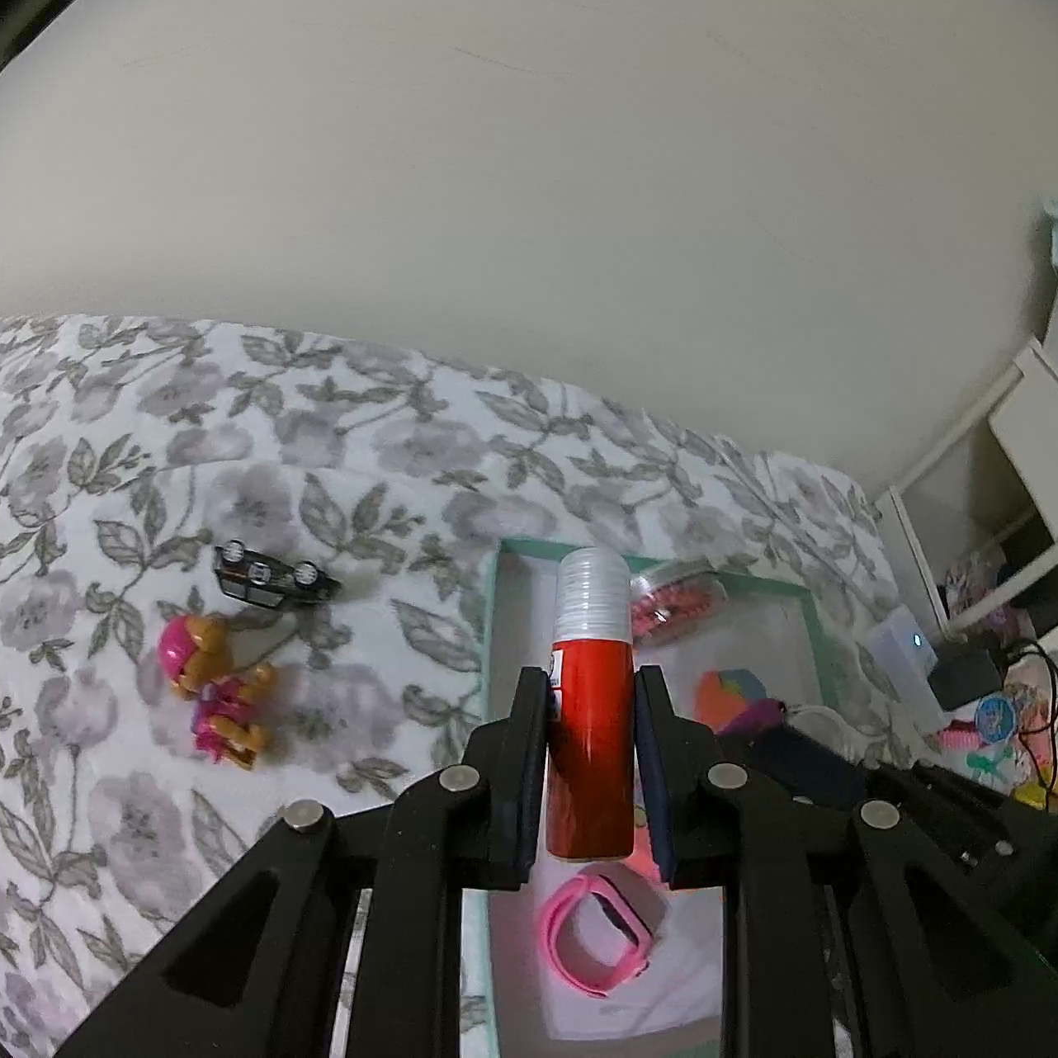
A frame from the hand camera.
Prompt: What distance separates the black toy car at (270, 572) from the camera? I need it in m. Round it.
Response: about 0.22m

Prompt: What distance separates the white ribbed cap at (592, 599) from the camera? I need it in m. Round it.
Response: about 0.12m

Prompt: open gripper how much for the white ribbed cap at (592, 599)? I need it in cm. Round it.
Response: about 2cm

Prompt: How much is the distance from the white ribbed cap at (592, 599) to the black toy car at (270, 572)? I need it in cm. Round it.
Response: about 19cm

